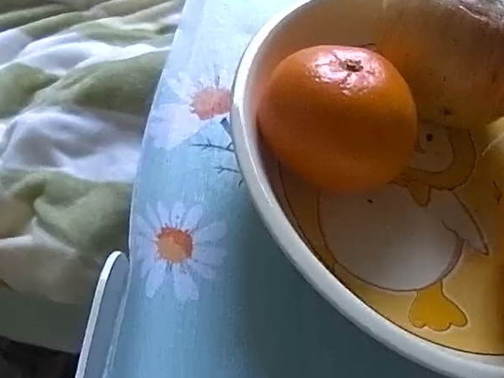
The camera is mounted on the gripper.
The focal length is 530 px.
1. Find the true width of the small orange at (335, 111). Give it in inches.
Around 2.2 inches, I'd say.
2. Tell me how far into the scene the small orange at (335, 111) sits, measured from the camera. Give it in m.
I'd say 0.163 meters.
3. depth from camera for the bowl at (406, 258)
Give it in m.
The bowl at (406, 258) sits about 0.187 meters away.
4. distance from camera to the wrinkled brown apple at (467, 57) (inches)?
Approximately 6.7 inches.
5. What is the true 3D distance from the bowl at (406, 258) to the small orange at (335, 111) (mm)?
Straight line: 61 millimeters.
